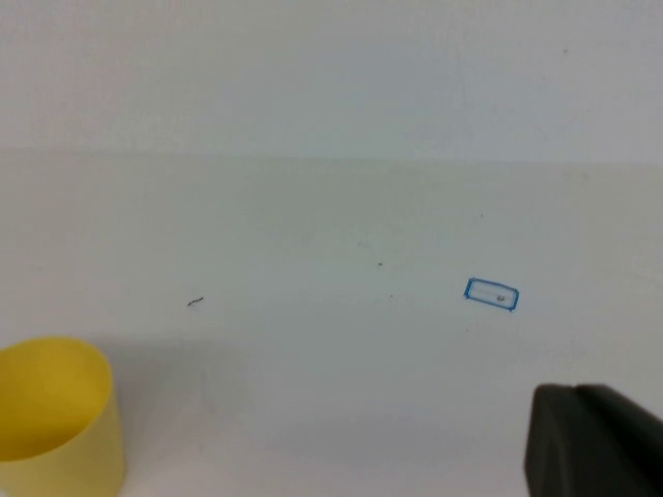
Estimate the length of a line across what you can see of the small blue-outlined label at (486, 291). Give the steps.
Real span: about 4.0 cm
Edge pixels: (466, 285), (517, 301)
Span in pixels = sqrt((517 - 466)^2 + (301 - 285)^2) = 53 px
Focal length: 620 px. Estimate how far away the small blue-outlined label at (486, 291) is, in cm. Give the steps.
Distance = focal length * real span / span in pixels = 620 * 4.0 / 53 = 46.8 cm
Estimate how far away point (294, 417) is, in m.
0.405
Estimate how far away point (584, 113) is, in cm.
58.6
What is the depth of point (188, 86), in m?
0.570
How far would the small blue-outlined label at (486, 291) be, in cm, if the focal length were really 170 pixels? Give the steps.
Distance = focal length * real span / span in pixels = 170 * 4.0 / 53 = 12.8 cm
